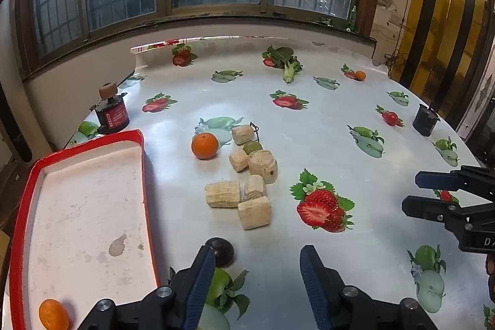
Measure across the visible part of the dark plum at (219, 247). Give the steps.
Physical span ≈ 2.9 cm
Endpoints: (214, 237), (229, 265)
Span in pixels = √((229 - 214)² + (265 - 237)²) = 32 px
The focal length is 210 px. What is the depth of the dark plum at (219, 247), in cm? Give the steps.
Depth = focal length · physical span / span in pixels = 210 · 2.9 / 32 = 19.0 cm
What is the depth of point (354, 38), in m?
1.023
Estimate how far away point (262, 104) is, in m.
0.386
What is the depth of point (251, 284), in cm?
18.4
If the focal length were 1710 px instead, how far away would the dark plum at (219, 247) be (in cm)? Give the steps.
Depth = focal length · physical span / span in pixels = 1710 · 2.9 / 32 = 155.0 cm
